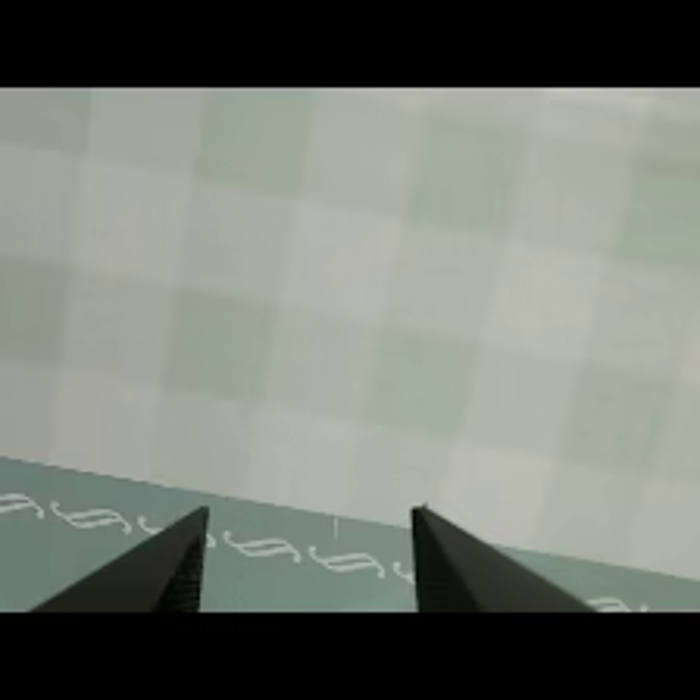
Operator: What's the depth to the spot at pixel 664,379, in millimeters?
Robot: Close to 289 millimeters.
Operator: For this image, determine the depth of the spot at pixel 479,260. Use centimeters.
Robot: I'd estimate 28.2 centimeters.
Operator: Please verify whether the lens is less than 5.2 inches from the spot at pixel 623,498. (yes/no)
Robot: No
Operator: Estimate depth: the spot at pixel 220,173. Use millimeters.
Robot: It's about 276 millimeters away.
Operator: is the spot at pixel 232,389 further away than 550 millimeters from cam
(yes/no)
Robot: No
